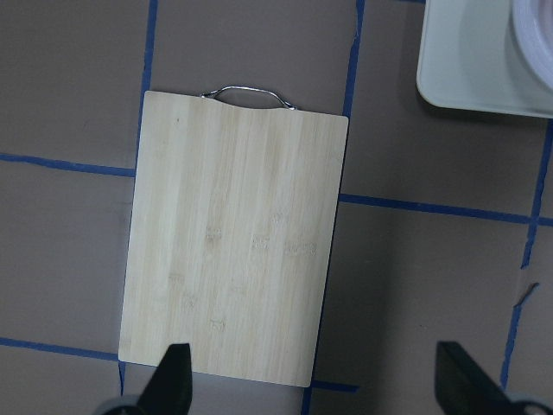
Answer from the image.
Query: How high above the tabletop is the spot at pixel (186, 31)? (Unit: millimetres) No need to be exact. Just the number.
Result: 0
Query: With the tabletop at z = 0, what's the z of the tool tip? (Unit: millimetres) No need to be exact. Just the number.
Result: 325
